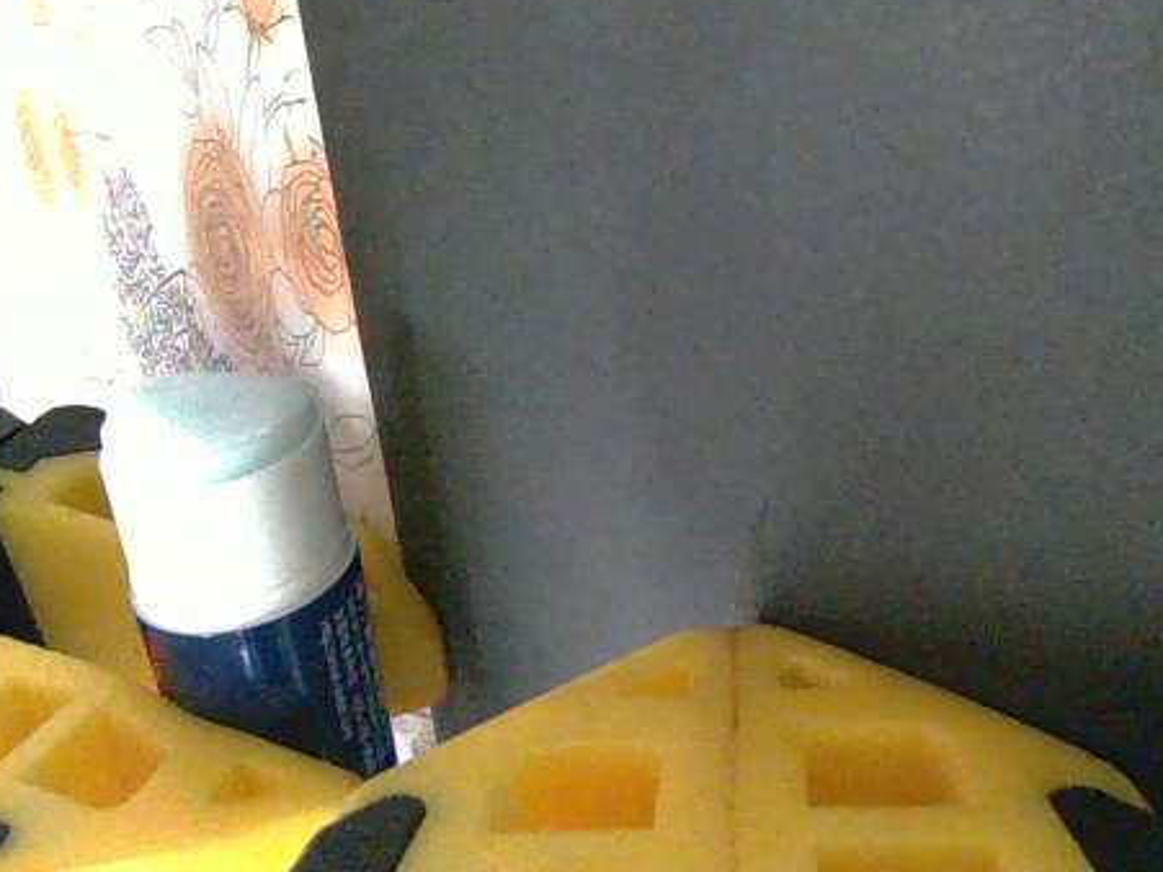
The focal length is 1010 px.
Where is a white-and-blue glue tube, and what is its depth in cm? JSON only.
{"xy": [241, 550], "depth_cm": 10.7}
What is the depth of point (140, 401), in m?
0.110
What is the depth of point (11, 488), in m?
0.138
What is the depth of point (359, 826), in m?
0.060
